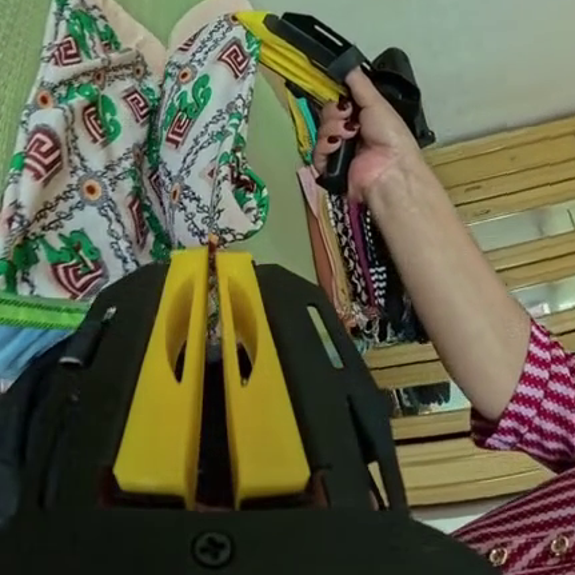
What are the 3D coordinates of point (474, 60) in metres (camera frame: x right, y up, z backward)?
(0.947, 1.047, -1.511)

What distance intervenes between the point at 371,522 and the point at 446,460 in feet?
7.697

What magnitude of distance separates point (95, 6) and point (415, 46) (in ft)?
5.078

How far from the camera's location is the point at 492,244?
2041 mm

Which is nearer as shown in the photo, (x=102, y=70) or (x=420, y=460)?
(x=102, y=70)

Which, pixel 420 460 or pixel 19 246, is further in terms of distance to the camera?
pixel 420 460

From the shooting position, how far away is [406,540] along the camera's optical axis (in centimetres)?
5.3

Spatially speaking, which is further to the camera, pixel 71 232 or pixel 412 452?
pixel 412 452

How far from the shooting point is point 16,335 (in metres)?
0.235

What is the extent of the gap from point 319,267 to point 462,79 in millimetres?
1348

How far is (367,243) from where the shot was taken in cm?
111.9

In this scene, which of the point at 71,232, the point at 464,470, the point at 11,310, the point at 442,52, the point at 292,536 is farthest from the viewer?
the point at 464,470

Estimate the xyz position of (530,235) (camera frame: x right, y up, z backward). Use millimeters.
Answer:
(1433, 275, -1971)

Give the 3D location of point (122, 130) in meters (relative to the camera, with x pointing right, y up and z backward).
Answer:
(-0.161, 0.158, -0.327)

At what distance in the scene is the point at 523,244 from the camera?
1.961 m

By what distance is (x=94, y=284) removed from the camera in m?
0.268

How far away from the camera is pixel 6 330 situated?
0.221 meters

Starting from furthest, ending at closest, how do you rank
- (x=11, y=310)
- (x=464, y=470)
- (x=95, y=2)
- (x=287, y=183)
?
(x=464, y=470)
(x=287, y=183)
(x=95, y=2)
(x=11, y=310)

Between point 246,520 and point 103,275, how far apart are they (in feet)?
0.875

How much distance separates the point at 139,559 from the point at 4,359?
0.297 m

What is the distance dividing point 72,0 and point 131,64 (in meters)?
0.104

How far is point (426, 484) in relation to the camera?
196.4 cm

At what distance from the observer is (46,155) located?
229 mm
